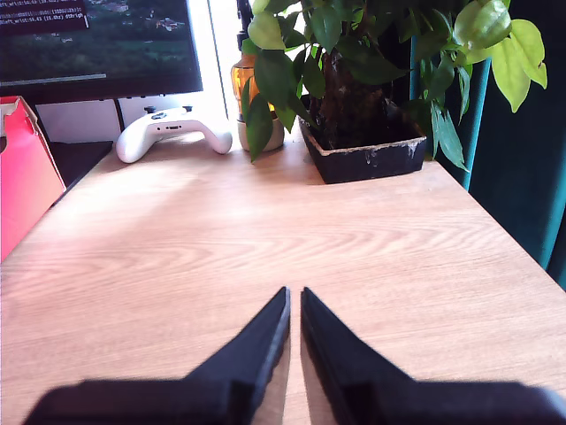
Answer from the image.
For the log: distance between the surface at (476, 54) and the surface at (546, 110)?
Answer:
24.5 centimetres
Guess how far the surface at (546, 110) is from the lens.
Answer:
54.6 centimetres
Depth check: which is nearer the camera, the surface at (340, 244) or the surface at (333, 202)?
Answer:
the surface at (340, 244)
What's nearer the camera in this picture, the surface at (64, 175) or the surface at (335, 202)?
Answer:
the surface at (335, 202)
Quick check: how far is the surface at (333, 202) from the surface at (335, 202)?
Answer:
0.2 centimetres
Checking: how far is the surface at (105, 43) from my camera right now?
Answer:
40.5 centimetres
